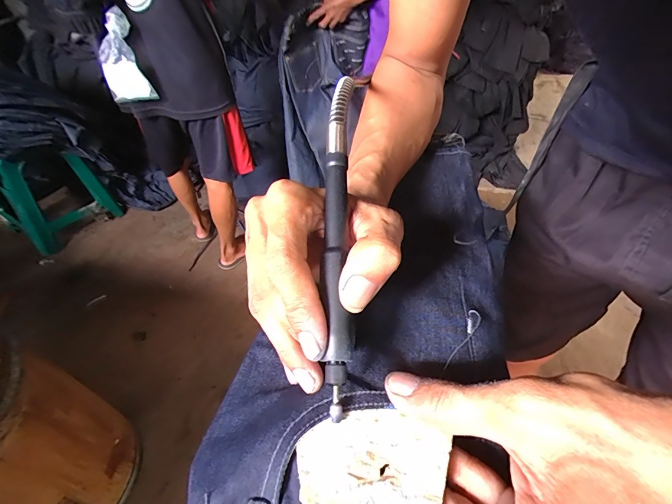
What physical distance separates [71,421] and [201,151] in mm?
830

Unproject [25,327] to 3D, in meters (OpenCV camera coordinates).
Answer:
(-1.143, 0.277, 1.277)

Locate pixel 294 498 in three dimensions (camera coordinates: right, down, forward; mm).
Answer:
(-19, 111, 157)

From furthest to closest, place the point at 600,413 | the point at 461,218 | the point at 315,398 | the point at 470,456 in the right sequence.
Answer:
the point at 461,218, the point at 315,398, the point at 470,456, the point at 600,413

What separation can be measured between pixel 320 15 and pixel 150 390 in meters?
1.405

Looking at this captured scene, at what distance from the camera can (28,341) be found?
3.938 feet

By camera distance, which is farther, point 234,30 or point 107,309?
point 234,30

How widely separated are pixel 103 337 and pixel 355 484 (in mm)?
1456

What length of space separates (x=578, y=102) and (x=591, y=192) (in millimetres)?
110

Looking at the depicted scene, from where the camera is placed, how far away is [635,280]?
403 mm

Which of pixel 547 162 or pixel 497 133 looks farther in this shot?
pixel 497 133

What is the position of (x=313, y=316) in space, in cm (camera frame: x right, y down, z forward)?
(-1.1, 3.1, 16.8)

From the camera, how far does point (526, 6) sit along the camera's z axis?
1.592 meters

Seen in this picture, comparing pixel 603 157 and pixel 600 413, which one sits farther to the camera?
pixel 603 157

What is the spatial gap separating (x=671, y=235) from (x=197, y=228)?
5.656ft

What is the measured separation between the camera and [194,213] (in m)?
1.678

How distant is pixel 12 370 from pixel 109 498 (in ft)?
1.547

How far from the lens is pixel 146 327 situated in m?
1.352

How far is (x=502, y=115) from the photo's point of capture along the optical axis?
1809 mm

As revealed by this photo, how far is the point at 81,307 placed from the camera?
4.666 ft

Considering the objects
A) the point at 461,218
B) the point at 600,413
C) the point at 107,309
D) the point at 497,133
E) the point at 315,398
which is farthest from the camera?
the point at 497,133

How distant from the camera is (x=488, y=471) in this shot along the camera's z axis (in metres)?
0.152

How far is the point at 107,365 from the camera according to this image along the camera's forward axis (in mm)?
1216
